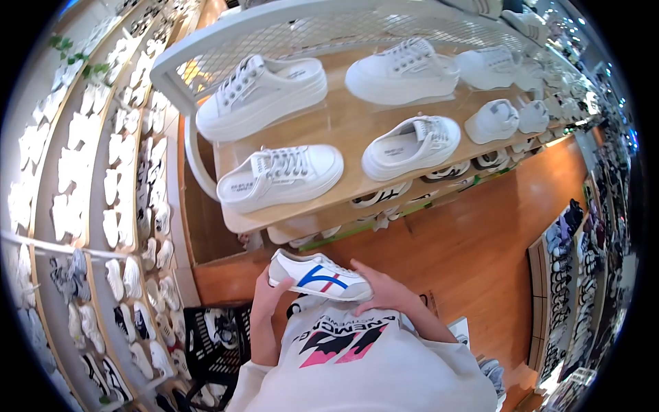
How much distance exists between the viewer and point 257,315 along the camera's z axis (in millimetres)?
374

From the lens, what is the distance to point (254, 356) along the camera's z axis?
0.35 m

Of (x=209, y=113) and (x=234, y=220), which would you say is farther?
(x=234, y=220)

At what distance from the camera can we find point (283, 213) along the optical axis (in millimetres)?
384

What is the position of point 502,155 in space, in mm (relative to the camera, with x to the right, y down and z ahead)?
(760, -207, 626)

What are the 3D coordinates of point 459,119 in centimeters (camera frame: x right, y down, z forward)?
(33.0, -20.5, 39.9)

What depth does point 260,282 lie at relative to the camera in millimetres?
403

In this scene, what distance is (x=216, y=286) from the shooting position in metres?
1.46

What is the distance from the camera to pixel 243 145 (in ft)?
1.34

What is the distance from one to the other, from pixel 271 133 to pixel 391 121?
262 millimetres

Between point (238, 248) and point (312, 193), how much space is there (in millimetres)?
1006

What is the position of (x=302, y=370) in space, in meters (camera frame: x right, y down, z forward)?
(-0.028, 0.228, 0.222)

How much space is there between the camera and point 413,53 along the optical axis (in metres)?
0.25

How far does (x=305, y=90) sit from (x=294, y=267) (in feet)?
1.06

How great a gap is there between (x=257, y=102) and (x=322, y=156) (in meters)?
0.14

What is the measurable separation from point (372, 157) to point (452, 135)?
6.99 inches

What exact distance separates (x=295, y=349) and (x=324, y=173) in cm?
30.7

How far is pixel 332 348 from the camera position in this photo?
263 millimetres

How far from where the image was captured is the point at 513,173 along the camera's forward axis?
1.21 metres

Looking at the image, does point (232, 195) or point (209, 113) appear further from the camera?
point (232, 195)
